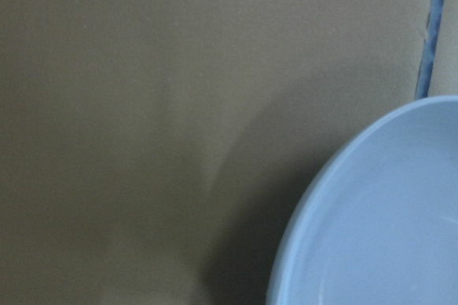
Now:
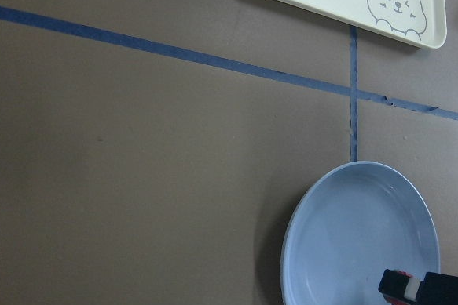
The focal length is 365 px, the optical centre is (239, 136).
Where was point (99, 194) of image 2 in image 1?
out of view
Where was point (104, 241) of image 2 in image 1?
out of view
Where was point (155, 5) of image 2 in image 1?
out of view
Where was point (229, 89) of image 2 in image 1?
out of view
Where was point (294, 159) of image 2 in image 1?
[315, 64]
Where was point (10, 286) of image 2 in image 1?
out of view
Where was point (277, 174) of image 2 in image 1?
[276, 87]
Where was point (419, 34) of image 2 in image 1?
out of view
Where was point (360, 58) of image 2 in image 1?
out of view
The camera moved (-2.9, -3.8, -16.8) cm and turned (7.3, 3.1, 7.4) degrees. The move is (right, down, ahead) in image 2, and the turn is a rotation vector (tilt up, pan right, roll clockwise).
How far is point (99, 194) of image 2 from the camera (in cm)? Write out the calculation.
Match in image 1: out of view, so can't triangulate
Depth by eye ≈ 27.1 cm
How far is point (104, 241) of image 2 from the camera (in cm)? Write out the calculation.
Match in image 1: out of view, so can't triangulate
Depth by eye ≈ 26.9 cm
